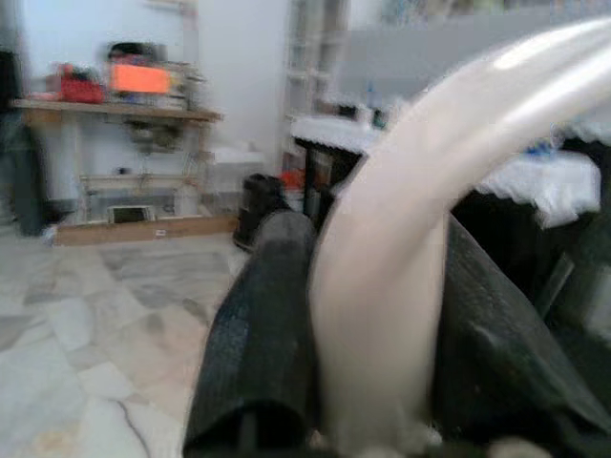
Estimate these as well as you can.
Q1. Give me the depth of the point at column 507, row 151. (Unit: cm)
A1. about 8 cm

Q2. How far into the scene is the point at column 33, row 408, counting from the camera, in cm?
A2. about 100 cm

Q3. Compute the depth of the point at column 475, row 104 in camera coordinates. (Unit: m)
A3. about 0.08 m

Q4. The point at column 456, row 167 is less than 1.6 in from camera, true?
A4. nope

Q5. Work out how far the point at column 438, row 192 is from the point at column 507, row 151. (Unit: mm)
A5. about 17 mm

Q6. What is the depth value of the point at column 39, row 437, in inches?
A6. about 37 in

